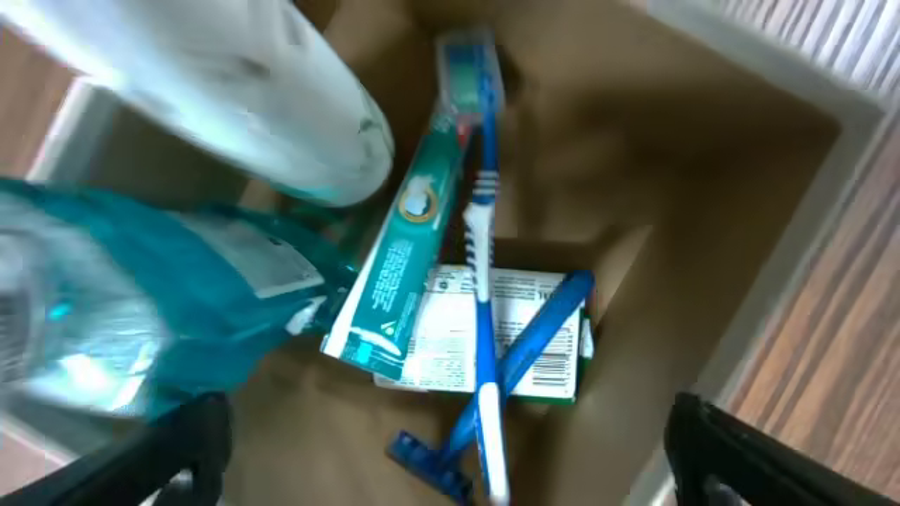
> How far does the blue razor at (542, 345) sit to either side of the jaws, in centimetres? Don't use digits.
four centimetres right
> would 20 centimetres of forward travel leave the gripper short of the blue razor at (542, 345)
no
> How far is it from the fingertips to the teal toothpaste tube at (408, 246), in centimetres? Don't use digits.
nine centimetres
